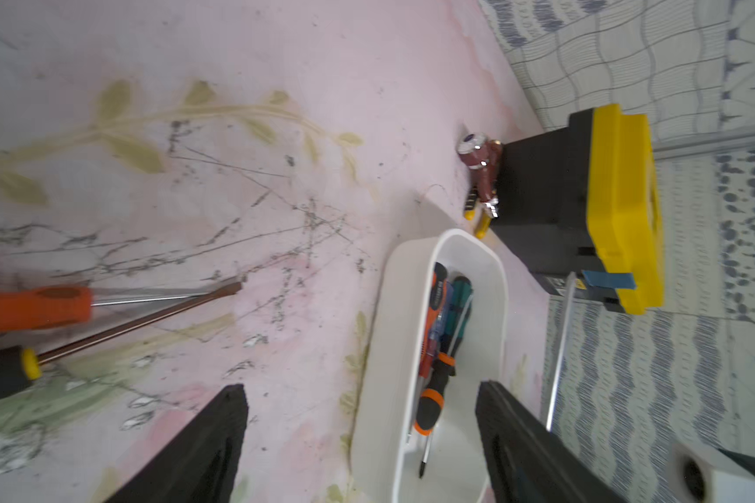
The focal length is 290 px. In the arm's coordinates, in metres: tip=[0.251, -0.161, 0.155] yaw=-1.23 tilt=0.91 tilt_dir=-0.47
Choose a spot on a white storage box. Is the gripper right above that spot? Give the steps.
White storage box: at (383, 460)
Where the gripper would land: (219, 331)
Gap right in the image ≈ 0.108 m
Gap up in the image ≈ -0.097 m
Image right, in the arm's axes = (cos(yaw), sin(yaw)) = (cos(-1.23), sin(-1.23)) = (0.334, -0.942)
Image up, in the arm's axes = (-sin(yaw), cos(yaw)) = (0.942, 0.334)
Move = gap right · image right + gap up · image up = 0.108 · (0.334, -0.942) + (-0.097) · (0.942, 0.334) = (-0.055, -0.134) m
Target = tip + move = (0.251, -0.161) + (-0.055, -0.134) = (0.196, -0.295) m
Distance to move = √((-0.055)² + (-0.134)²) = 0.145 m
Lined up (within 0.02 m)? 0.145 ≥ 0.02, so no
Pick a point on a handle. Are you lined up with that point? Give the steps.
Handle: at (57, 312)
Where the gripper would land: (219, 331)
Gap right in the image ≈ -0.076 m
Gap up in the image ≈ 0.021 m
Image right, in the arm's axes = (cos(yaw), sin(yaw)) = (cos(-1.23), sin(-1.23)) = (0.334, -0.942)
Image up, in the arm's axes = (-sin(yaw), cos(yaw)) = (0.942, 0.334)
Move = gap right · image right + gap up · image up = -0.076 · (0.334, -0.942) + 0.021 · (0.942, 0.334) = (-0.006, 0.079) m
Target = tip + move = (0.251, -0.161) + (-0.006, 0.079) = (0.245, -0.082) m
Distance to move = √((-0.006)² + 0.079²) = 0.079 m
Lined up (within 0.02 m)? 0.079 ≥ 0.02, so no
